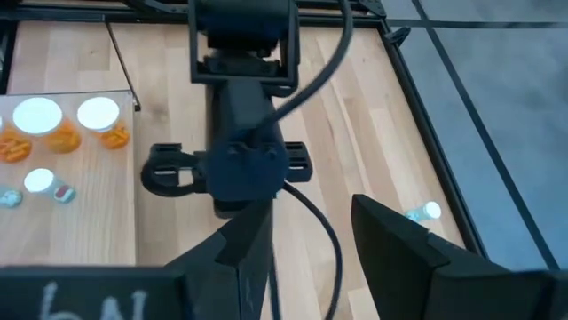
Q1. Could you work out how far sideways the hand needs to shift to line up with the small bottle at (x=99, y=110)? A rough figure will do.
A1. Close to 24 cm left.

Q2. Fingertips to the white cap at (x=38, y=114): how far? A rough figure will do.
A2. It measures 38 cm.

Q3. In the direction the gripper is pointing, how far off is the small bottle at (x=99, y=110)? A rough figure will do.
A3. About 25 cm along the axis.

